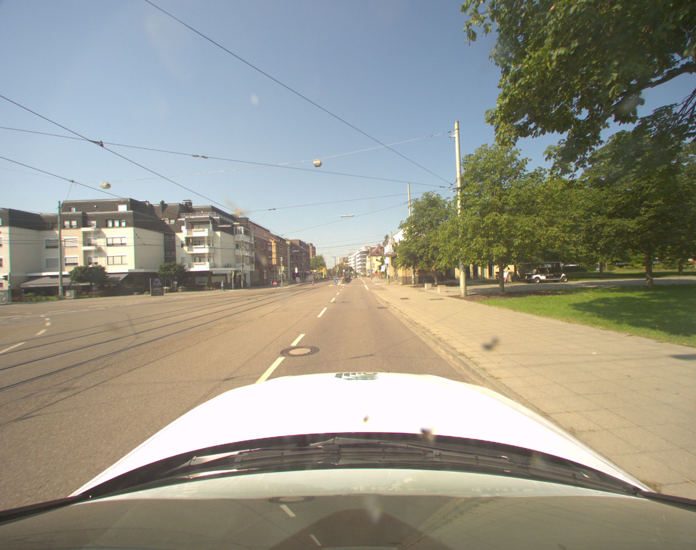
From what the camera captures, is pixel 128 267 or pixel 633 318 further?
pixel 128 267

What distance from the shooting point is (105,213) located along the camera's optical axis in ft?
129

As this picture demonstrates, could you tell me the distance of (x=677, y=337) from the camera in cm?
467

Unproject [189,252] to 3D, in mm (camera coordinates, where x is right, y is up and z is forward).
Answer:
(-27215, 3531, 43261)

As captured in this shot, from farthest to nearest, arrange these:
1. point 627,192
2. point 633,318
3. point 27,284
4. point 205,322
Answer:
point 27,284, point 627,192, point 205,322, point 633,318

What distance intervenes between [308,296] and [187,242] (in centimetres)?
3383

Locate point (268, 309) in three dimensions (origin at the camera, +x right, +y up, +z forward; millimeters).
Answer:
(-4448, -1866, 13647)

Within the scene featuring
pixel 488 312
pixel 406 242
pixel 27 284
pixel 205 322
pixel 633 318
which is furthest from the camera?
pixel 27 284

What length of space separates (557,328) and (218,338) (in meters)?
8.41

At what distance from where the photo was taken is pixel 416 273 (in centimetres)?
3272

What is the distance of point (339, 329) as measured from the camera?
761 cm

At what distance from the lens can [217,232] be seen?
147 ft

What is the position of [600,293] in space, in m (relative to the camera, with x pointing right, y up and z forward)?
(11.43, -0.91, 12.03)

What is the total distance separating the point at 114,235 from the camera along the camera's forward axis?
39024 mm

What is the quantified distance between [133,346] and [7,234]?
167ft

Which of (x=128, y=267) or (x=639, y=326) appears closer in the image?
(x=639, y=326)

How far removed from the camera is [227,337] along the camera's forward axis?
7.18m

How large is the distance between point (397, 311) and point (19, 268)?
5508 centimetres

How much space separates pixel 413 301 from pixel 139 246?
148ft

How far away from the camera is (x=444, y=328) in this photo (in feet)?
22.3

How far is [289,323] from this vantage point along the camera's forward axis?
900cm

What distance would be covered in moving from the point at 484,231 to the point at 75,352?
15.2 m

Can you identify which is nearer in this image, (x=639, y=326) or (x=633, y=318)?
(x=639, y=326)
